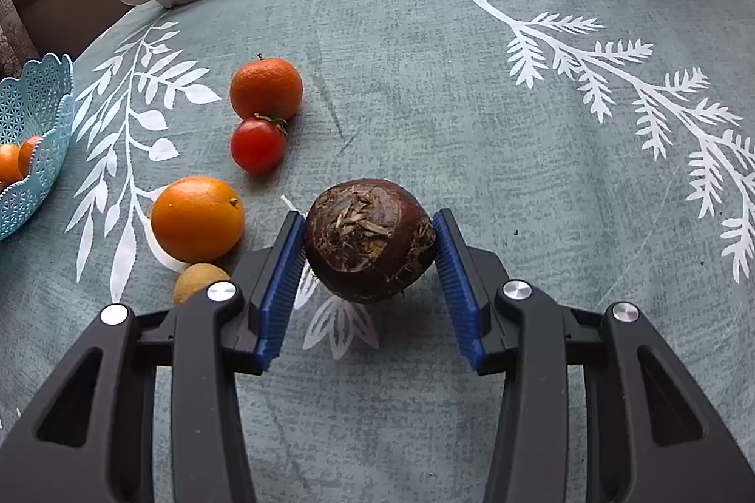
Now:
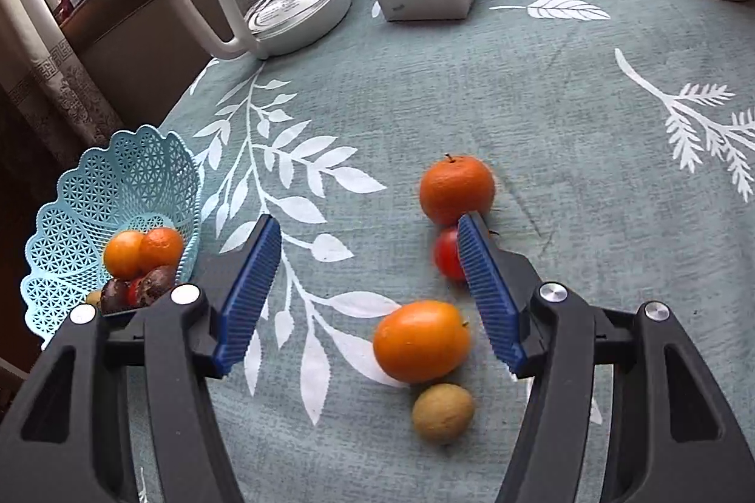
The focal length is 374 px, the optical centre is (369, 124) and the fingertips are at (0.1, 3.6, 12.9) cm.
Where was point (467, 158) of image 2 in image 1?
[274, 58]
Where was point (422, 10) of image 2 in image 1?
out of view
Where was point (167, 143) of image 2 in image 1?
[62, 67]
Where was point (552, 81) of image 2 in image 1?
[396, 9]
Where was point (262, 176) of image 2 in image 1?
[133, 96]
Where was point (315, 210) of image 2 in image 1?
[162, 120]
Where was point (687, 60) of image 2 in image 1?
out of view
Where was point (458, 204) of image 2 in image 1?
[258, 98]
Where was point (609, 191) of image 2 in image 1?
[424, 100]
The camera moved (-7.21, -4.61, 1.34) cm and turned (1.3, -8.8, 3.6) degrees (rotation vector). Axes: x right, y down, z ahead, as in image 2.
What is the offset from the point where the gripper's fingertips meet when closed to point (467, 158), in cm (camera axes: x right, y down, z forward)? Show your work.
Match in image 1: (274, 58)
Lens distortion: small
Without the rotation = (274, 58) rotated by (-1.3, 8.8, -3.6) degrees = (330, 73)
Disparity in x = 330 − 467 = -137 px
Pixels from centre = 330 − 369 = -39 px
Depth = (focal length × move right − pixels from centre × move ahead) / disparity = (374 × (-7.21) − (-39) × 1.34) / (-137) = (-2696.54 − (-52.26)) / (-137) = -2644.28 / (-137) = 19.3 cm
Right of the camera = (x − centre x) × depth / focal length = (467 − 369) × 19.3 / 374 = 5.1 cm
Down from the camera = (y − centre y) × depth / focal length = (158 − 124) × 19.3 / 374 = 1.8 cm
From the fingertips = (right, down, depth) − fingertips = (5.1, 1.8, 19.3) − (0.1, 3.6, 12.9) = (5.0, -1.8, 6.4) cm
Between the fingers? no
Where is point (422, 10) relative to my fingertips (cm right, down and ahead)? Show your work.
Match in image 1: out of view, so can't triangulate
Depth by eye ≈ 34.7 cm
Right of the camera ≈ 5.1 cm
Down from the camera ≈ -11.0 cm
From the fingertips = (right, down, depth) − fingertips = (5.1, -11.0, 34.7) − (0.1, 3.6, 12.9) = (5.0, -14.6, 21.8) cm
Between the fingers? no
